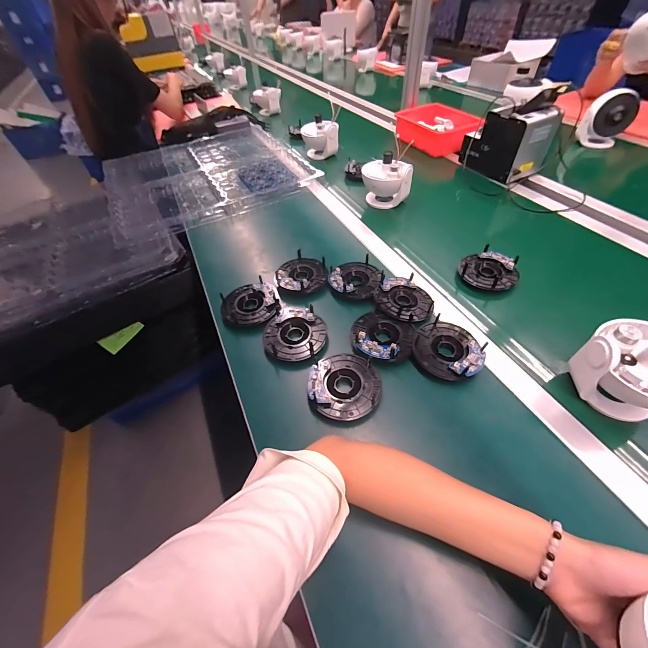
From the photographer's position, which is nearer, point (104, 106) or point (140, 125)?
point (104, 106)

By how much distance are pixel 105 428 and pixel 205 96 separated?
1667mm

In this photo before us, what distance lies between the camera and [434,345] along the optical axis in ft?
1.52

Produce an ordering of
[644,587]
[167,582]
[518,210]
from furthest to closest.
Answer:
[518,210] > [644,587] > [167,582]

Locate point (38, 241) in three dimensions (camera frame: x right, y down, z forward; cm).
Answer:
(-81.6, -23.5, 86.5)

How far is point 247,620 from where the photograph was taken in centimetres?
16.3

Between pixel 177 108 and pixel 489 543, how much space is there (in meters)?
1.74

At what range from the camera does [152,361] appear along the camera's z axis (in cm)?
92.8

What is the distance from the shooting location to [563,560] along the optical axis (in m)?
0.23

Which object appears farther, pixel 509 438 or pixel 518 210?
pixel 518 210

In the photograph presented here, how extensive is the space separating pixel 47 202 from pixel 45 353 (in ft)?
2.10

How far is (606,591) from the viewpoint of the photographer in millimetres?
218

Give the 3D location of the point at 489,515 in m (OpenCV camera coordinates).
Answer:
(0.148, 0.171, 0.270)

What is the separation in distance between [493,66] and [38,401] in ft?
6.84

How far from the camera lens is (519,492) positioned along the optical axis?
0.34 m

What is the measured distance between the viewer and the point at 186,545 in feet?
0.58

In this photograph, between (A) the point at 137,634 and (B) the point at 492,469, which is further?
(B) the point at 492,469

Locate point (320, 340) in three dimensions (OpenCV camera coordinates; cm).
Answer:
(-0.5, 2.6, 48.8)

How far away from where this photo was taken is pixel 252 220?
781 millimetres

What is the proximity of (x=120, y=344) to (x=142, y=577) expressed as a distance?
752 millimetres

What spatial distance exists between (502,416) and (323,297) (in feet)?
1.11

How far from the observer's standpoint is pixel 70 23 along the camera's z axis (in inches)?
42.50

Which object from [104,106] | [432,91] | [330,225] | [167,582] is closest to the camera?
[167,582]
